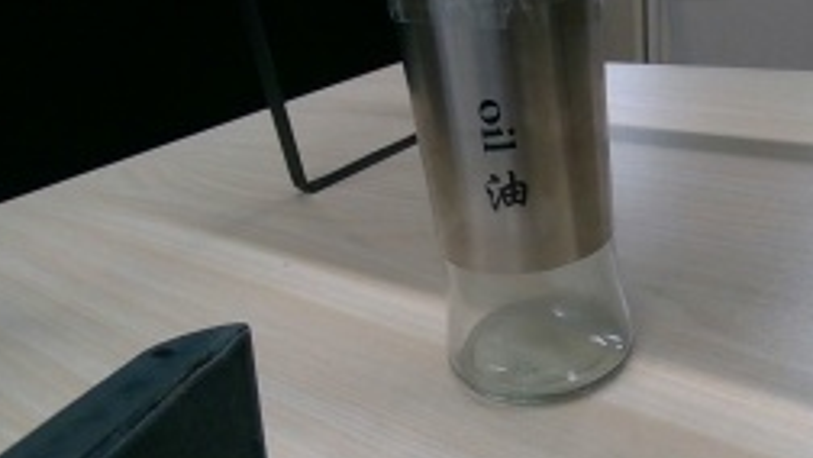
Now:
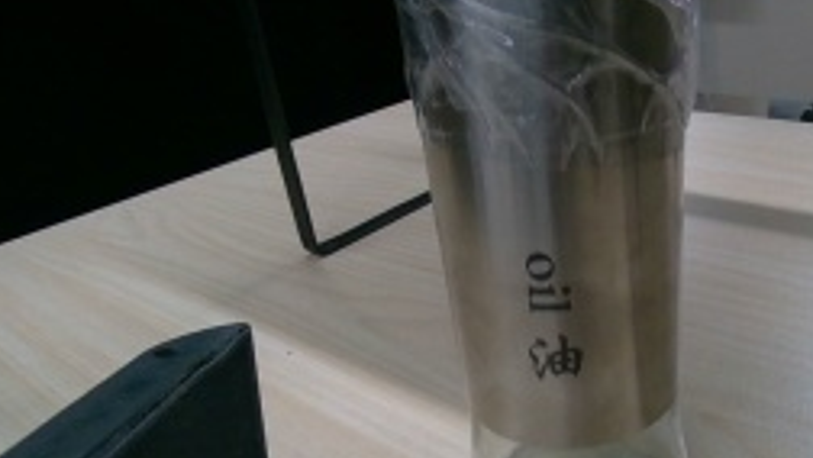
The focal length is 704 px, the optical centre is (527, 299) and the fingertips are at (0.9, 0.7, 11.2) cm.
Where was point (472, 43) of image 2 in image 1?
out of view
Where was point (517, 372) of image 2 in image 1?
[478, 208]
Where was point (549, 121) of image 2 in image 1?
out of view
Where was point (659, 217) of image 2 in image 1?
[583, 72]
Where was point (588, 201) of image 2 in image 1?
[524, 55]
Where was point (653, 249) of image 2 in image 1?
[579, 99]
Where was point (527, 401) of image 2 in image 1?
[487, 233]
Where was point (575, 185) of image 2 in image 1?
[514, 41]
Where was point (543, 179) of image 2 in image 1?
[488, 36]
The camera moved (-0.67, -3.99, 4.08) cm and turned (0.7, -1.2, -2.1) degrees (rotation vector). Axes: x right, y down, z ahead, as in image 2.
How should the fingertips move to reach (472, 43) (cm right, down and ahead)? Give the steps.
Match in image 1: out of view, so can't triangulate
Estimated depth ≈ 12.3 cm
Right of the camera = (x - centre x) * depth / focal length = (472 - 527) * 12.3 / 704 = -1.0 cm
Down from the camera = (y - centre y) * depth / focal length = (43 - 299) * 12.3 / 704 = -4.5 cm
Offset = (right, down, depth) - fingertips = (-1.0, -4.5, 12.3) - (0.9, 0.7, 11.2) = (-1.9, -5.2, 1.1) cm
Is that point where the fingertips would close? no
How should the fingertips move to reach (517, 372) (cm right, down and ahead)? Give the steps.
Match in image 1: (478, 208)
Lens distortion: small
With the camera's turn undone = (478, 208) rotated by (-0.7, 1.2, 2.1) degrees = (496, 215)
Parallax in y = 215 - 372 = -157 px
Pixels from centre = 215 - 299 = -84 px
Depth = (focal length * move down - pixels from centre * move ahead) / parallax = (704 * (-3.99) - (-84) * 4.08) / (-157) = (-2808.96 - (-342.72)) / (-157) = -2466.24 / (-157) = 15.7 cm
Right of the camera = (x - centre x) * depth / focal length = (517 - 527) * 15.7 / 704 = -0.2 cm
Down from the camera = (y - centre y) * depth / focal length = (372 - 299) * 15.7 / 704 = 1.6 cm
Offset = (right, down, depth) - fingertips = (-0.2, 1.6, 15.7) - (0.9, 0.7, 11.2) = (-1.1, 0.9, 4.5) cm
Is that point where the fingertips would close? no
